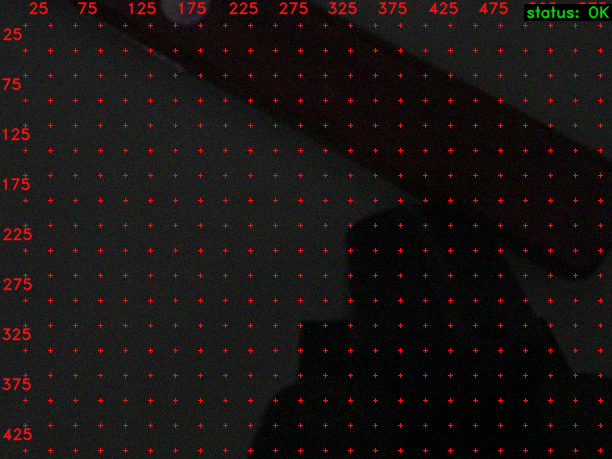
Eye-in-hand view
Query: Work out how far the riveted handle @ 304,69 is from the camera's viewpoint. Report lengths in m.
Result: 0.105
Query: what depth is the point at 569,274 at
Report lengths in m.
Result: 0.108
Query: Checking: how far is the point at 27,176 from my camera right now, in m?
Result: 0.115
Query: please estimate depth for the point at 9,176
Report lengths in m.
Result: 0.115
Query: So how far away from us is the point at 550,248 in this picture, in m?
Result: 0.106
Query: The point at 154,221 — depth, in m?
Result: 0.114
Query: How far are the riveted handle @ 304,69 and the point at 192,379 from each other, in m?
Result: 0.046
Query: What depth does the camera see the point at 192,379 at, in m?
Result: 0.115
